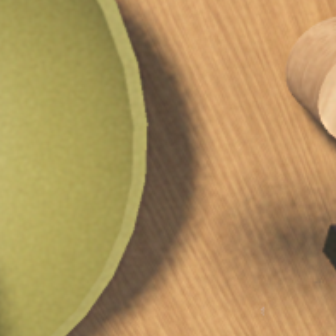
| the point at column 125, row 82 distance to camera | 0.140 meters |
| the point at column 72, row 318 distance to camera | 0.165 meters |
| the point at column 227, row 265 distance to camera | 0.245 meters |
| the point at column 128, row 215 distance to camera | 0.155 meters |
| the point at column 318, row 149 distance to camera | 0.229 meters |
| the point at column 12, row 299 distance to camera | 0.184 meters |
